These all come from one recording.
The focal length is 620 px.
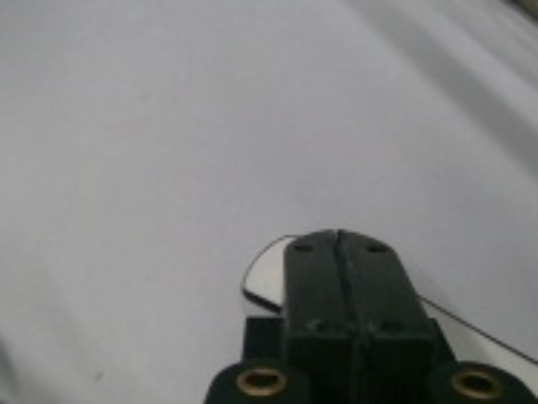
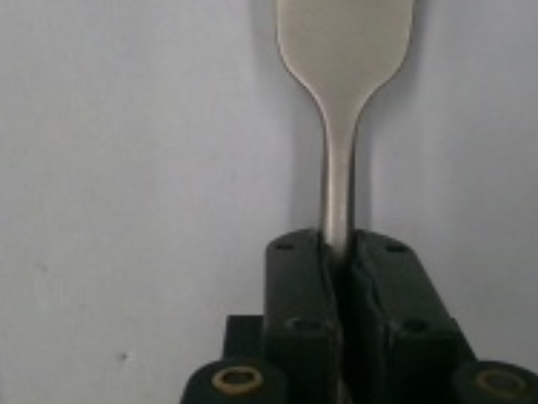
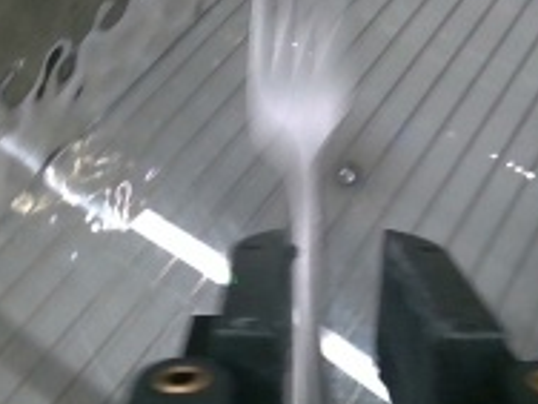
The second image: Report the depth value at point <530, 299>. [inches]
4.5
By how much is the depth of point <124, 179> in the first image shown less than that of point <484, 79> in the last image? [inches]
2.4
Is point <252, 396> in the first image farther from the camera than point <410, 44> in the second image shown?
no
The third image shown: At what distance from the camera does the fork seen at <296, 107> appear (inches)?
7.9
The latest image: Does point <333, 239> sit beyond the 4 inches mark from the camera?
yes
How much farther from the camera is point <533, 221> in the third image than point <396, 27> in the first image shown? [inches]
1.0
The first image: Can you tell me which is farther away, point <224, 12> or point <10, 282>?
point <224, 12>
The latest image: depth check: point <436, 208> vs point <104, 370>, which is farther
point <436, 208>
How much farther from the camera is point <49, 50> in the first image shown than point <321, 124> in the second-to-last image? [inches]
3.1
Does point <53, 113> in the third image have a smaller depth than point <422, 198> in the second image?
no
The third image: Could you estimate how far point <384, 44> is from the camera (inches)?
8.5
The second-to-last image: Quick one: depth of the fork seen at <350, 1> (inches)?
3.6
